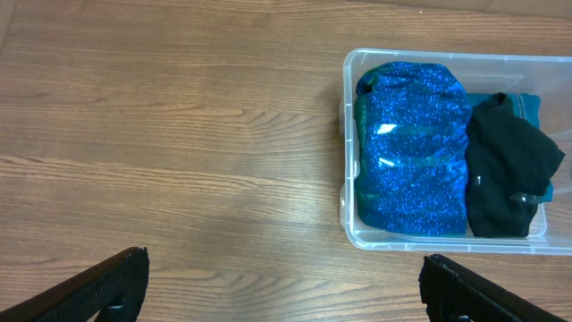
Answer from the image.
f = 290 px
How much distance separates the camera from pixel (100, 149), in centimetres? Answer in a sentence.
Relative to the camera, pixel (100, 149) sits at a depth of 51.8 cm.

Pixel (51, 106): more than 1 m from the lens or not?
no

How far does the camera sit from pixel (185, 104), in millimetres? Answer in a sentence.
Looking through the camera, pixel (185, 104) is about 538 mm away.

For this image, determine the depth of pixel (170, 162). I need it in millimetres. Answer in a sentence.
From the lens, pixel (170, 162) is about 515 mm away.

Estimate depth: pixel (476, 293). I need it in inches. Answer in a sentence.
In this image, the depth of pixel (476, 293) is roughly 2.7 in.

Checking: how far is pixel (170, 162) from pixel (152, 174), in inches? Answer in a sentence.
A straight line from pixel (170, 162) to pixel (152, 174) would be 1.5 in long.

